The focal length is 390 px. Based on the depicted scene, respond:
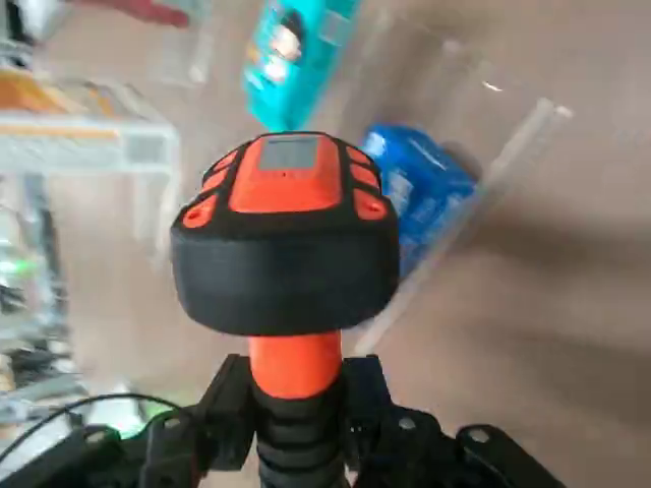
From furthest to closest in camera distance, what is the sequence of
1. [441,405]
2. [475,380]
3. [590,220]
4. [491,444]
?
[441,405], [475,380], [590,220], [491,444]

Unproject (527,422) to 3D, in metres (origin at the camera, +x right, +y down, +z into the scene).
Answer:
(0.148, 0.130, 0.291)

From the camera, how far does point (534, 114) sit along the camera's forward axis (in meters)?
0.255

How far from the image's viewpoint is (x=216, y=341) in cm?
60.2

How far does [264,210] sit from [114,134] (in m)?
0.245

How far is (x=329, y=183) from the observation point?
99mm

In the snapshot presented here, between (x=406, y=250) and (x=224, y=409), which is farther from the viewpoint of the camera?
(x=406, y=250)

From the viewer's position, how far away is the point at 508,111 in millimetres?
265

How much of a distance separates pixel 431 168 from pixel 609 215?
4.34 inches

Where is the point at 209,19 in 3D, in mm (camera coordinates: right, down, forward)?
(-149, -284, 485)

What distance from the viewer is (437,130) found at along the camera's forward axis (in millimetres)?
302

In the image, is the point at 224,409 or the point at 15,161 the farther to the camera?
the point at 15,161

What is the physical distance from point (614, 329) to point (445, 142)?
16.9cm

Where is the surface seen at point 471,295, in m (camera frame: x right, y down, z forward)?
(0.111, 0.037, 0.306)

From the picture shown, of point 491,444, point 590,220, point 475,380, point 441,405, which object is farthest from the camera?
point 441,405

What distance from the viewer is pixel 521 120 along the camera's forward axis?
261 millimetres

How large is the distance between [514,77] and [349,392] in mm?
241

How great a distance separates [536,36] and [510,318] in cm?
19.1

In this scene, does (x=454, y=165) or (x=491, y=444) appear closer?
(x=491, y=444)

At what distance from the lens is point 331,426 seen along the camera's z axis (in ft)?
0.387

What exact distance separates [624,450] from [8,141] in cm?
43.7

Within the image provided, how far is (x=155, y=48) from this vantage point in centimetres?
59.3

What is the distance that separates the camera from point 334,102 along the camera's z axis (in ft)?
1.203
